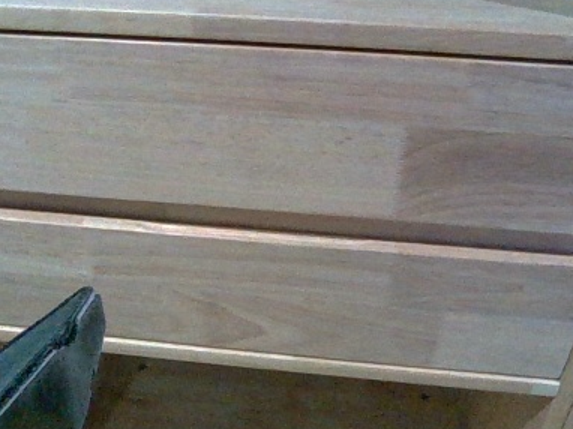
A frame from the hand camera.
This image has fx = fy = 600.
the spot at pixel (x=224, y=137) observed depth (m) = 0.420
depth reading for the spot at pixel (x=59, y=329) (m) = 0.087
the spot at pixel (x=206, y=303) distance from lens (m) = 0.518
the spot at pixel (x=225, y=276) distance to camera (m) = 0.498
depth at the spot at pixel (x=305, y=255) (m) = 0.475
depth at the spot at pixel (x=141, y=3) (m) = 0.396
the spot at pixel (x=206, y=303) to the spot at pixel (x=224, y=137) straight line (m) = 0.165
